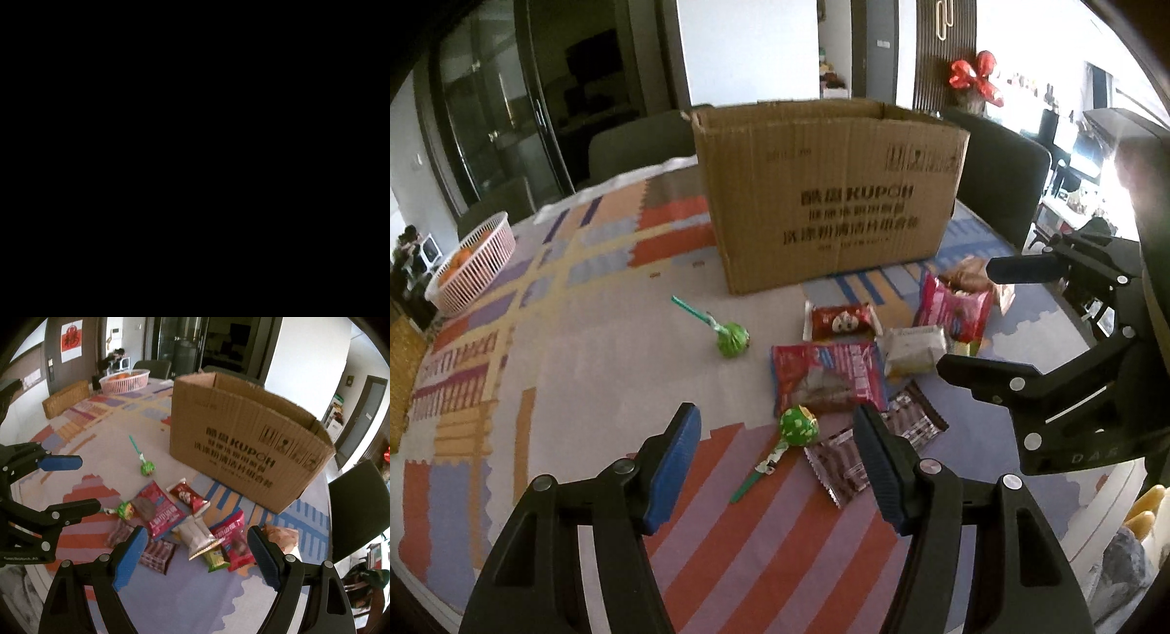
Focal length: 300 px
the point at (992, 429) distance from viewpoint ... 176 millimetres.
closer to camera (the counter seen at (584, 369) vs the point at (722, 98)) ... The counter seen at (584, 369).
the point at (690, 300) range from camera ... 276 millimetres.
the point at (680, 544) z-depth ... 146 millimetres.
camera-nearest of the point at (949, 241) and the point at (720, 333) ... The point at (720, 333).
